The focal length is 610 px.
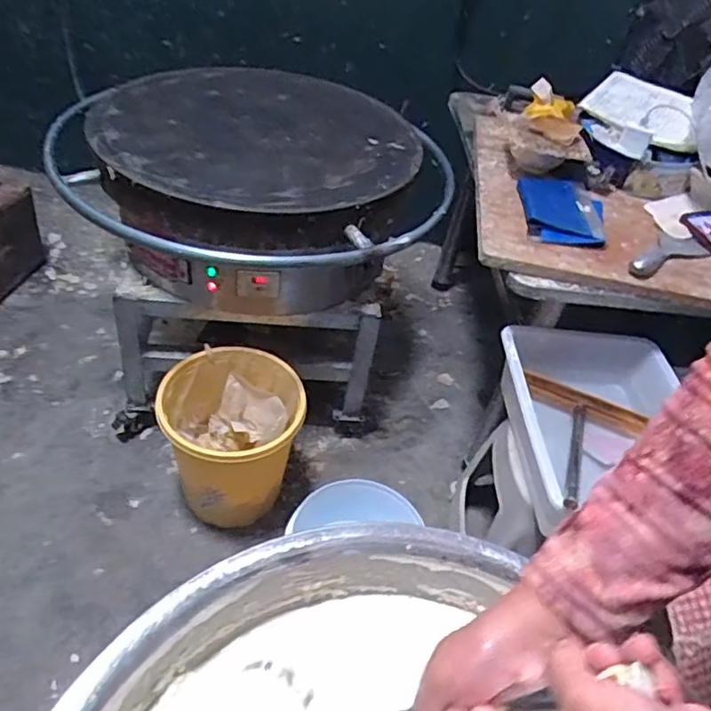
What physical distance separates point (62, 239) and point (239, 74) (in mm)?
861

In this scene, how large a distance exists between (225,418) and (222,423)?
0.011 meters

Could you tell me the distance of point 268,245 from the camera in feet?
3.075

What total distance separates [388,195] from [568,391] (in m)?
0.437

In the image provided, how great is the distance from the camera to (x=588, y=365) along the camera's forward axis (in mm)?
1050

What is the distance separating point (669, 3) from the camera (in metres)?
1.202

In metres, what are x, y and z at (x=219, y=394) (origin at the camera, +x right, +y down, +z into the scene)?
(-0.262, 0.075, 1.182)

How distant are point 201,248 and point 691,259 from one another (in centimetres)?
77.5

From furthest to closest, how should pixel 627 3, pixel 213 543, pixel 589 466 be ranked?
pixel 627 3 > pixel 213 543 > pixel 589 466

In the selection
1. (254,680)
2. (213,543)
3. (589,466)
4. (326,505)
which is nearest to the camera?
(254,680)

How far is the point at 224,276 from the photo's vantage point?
1037 mm

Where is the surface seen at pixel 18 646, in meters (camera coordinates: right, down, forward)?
(-0.534, 0.461, 0.968)

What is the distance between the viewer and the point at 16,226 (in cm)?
158.0

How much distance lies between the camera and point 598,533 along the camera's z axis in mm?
362

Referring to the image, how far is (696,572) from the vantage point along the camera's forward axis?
0.352 metres

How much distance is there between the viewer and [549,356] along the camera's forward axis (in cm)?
104.5

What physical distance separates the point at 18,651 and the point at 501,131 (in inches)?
49.86

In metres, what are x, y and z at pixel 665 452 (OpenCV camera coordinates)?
(0.180, 0.056, 0.355)

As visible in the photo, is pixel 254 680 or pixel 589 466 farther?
pixel 589 466

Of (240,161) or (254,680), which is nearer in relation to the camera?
(254,680)

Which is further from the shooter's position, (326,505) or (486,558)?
(326,505)

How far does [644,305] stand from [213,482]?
768 mm

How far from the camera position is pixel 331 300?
112.6cm
